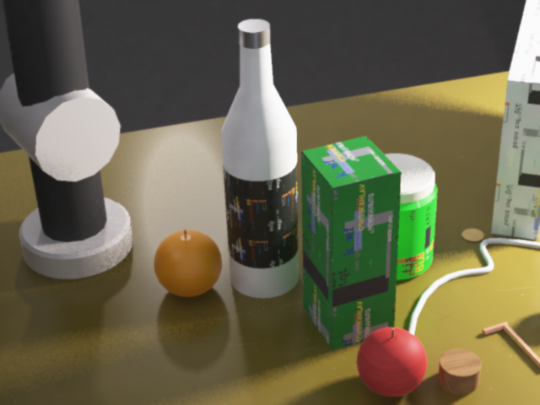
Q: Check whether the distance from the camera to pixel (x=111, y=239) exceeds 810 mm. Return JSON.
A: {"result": true}
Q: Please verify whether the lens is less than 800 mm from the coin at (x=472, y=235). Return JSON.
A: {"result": false}
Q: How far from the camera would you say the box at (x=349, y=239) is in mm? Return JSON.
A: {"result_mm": 991}
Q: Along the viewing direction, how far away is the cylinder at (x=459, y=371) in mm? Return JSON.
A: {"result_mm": 995}
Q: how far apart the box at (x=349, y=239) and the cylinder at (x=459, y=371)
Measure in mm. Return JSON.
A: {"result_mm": 163}
